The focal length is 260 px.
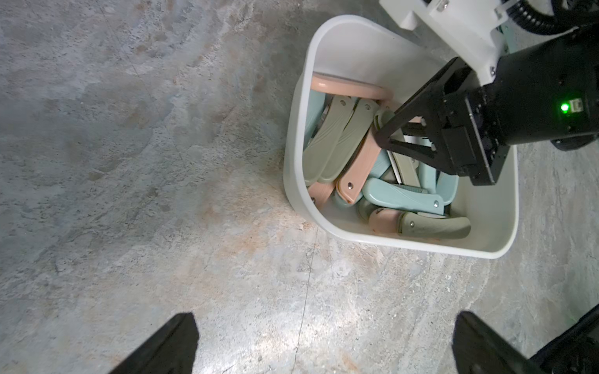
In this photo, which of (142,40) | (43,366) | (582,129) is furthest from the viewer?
(142,40)

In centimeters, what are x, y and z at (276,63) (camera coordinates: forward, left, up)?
(23.9, 2.0, 10.7)

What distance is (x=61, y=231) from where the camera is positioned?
177 mm

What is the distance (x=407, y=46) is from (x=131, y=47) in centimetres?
21.5

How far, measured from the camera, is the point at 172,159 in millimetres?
202

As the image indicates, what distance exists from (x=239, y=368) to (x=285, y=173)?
0.14 m

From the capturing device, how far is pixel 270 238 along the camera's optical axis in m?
0.22

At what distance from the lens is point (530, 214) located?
36.2 centimetres

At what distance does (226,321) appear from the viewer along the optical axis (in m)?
0.20

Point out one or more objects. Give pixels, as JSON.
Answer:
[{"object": "white storage box", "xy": [290, 163]}]

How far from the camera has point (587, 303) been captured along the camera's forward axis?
0.40m

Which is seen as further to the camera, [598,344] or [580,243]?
[580,243]

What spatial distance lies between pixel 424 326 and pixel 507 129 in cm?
20.5

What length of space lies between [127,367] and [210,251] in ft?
0.43

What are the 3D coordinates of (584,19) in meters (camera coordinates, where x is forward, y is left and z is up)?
(0.122, -0.150, 0.083)

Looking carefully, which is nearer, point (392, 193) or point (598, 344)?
point (392, 193)

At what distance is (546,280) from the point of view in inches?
14.18

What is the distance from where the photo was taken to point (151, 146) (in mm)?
198
